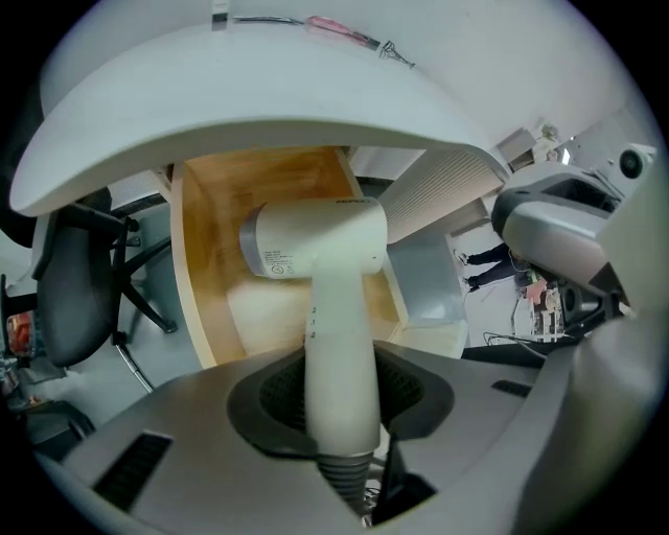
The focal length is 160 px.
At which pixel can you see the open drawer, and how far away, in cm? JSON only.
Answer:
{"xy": [282, 179], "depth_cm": 24.3}

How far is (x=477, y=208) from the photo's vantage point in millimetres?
1224

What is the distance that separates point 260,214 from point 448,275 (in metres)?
1.77

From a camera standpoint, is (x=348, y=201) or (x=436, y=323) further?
(x=436, y=323)

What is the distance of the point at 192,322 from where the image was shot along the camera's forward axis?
0.11m

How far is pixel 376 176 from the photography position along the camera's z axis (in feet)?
3.65

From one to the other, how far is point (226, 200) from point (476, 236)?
102.51 inches

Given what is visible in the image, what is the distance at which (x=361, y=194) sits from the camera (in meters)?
0.20

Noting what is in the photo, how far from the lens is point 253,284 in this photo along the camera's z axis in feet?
0.73

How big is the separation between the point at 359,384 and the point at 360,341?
2.1cm

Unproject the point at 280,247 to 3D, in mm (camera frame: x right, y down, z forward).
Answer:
(-40, -14, 113)

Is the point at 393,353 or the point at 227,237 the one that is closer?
the point at 393,353

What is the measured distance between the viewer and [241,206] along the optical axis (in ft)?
0.77

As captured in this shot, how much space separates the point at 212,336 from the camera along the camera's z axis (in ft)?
0.41

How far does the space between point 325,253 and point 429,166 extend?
2.136 ft

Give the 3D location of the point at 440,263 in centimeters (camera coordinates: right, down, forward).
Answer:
(103.3, -2.5, 137.7)

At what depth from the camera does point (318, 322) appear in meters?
0.08

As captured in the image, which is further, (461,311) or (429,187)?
(461,311)

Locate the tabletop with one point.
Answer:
(261, 105)
